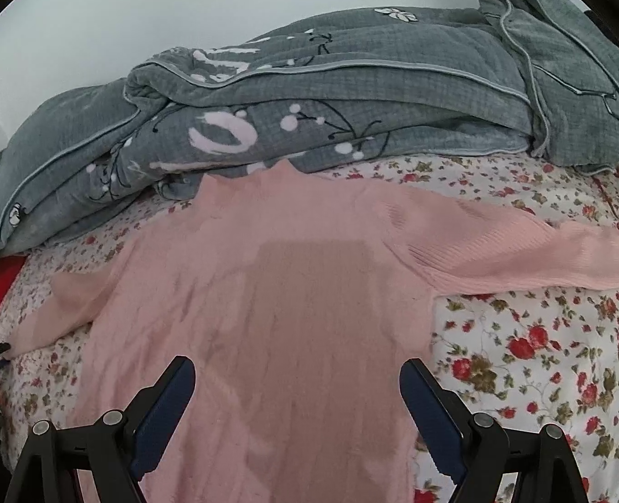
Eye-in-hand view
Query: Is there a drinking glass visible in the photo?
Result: No, there is no drinking glass visible in the photo.
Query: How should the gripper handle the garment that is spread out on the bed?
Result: It should grasp the fabric gently and lift it slowly to avoid stretching or snagging the knit.
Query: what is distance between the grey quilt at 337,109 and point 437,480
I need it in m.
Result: ~0.385 metres
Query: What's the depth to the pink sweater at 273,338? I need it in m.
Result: Close to 0.212 metres.
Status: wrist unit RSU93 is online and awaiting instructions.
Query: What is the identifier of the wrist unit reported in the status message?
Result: RSU93
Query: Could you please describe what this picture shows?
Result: The picture shows a pink long-sleeved garment spread on a floral sheet, with a folded grey patterned quilt behind it and two dark gripper fingers in the foreground.
